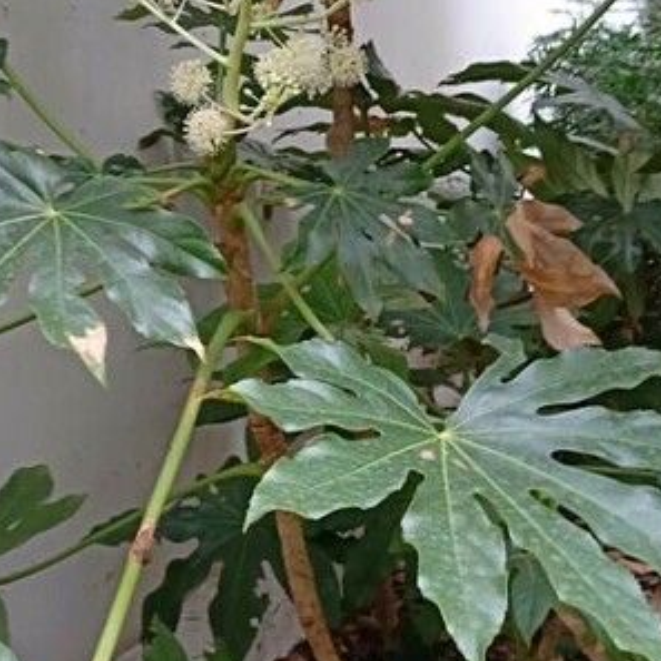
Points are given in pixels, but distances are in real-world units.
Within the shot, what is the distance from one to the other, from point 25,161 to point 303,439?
611mm

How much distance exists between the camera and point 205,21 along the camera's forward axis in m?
1.11

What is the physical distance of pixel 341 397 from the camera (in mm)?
763

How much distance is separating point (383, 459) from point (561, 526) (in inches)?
4.0

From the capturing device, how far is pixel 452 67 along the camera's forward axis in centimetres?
243

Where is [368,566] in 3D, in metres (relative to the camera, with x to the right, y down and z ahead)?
(0.04, 0.23, 1.29)

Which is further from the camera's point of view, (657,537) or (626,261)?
(626,261)

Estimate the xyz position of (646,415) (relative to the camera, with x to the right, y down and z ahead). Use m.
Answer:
(0.19, 0.05, 0.79)

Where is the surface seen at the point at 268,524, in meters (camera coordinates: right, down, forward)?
(-0.06, 0.20, 1.32)

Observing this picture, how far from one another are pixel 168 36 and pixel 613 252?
56 cm

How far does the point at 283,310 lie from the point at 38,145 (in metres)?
0.37

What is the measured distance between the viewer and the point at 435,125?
1.49 m

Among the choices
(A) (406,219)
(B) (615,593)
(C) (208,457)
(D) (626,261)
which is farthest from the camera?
(C) (208,457)

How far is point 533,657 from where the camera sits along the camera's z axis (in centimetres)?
121

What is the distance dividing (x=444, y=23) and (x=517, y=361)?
5.24 ft

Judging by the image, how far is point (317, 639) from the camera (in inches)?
41.8

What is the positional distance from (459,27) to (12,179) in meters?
1.70

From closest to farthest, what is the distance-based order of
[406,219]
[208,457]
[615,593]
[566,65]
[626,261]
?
[615,593]
[406,219]
[626,261]
[208,457]
[566,65]

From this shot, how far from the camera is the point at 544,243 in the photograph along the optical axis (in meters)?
1.07

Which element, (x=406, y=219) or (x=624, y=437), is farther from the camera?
(x=406, y=219)

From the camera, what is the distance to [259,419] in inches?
38.3

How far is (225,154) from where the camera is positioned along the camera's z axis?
943 millimetres

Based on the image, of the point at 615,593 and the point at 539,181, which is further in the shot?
the point at 539,181
